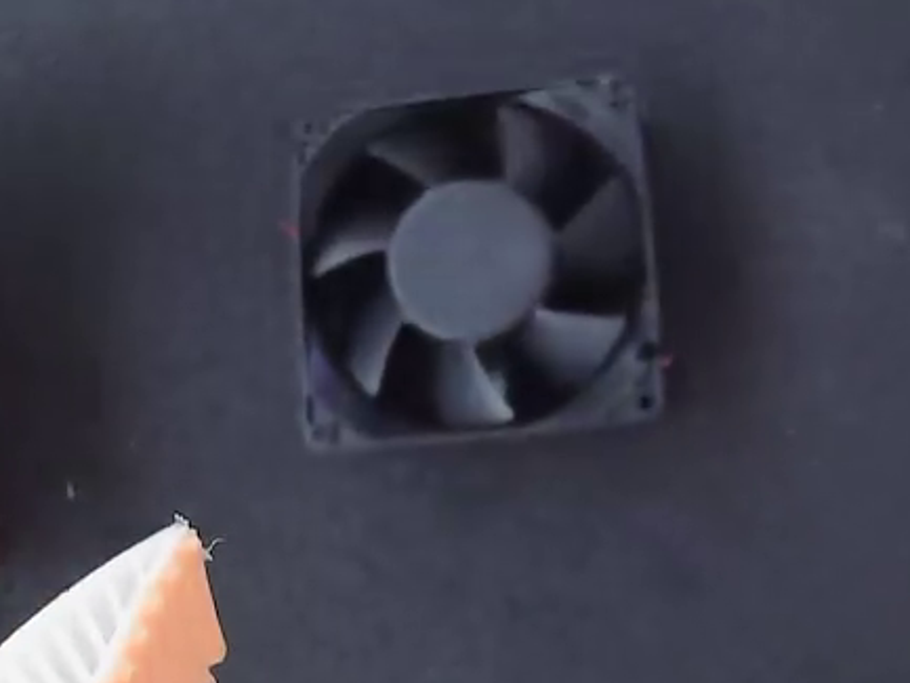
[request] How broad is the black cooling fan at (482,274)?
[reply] Around 9.4 cm
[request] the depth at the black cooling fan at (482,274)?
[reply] Around 29.9 cm
